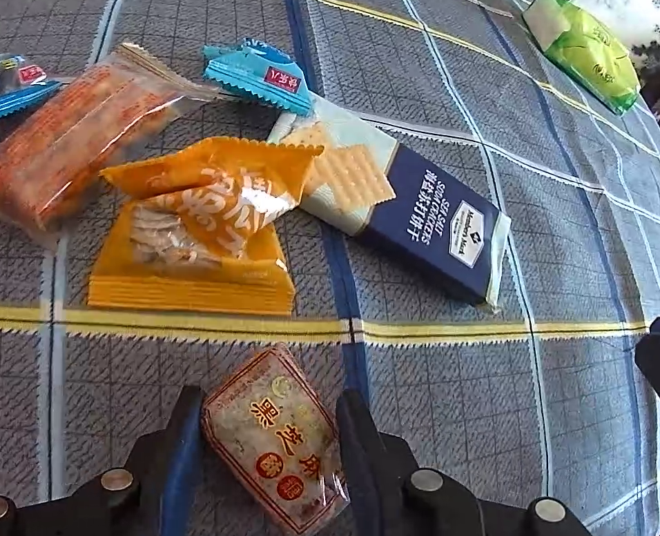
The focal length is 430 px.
At which pixel can you see the tabletop, and how far away, in centimeters?

[449, 100], 24 cm

What's the camera's distance to pixel [391, 38]? Round it.

Its depth is about 25 cm.

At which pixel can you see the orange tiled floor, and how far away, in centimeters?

I can't answer that: there isn't an orange tiled floor in the photo.

camera to pixel [65, 45] distance pls
Round it.

Maybe 16 cm.

At which pixel can you see the small sesame cake packet, and how far away, in centimeters?

[274, 448], 10 cm

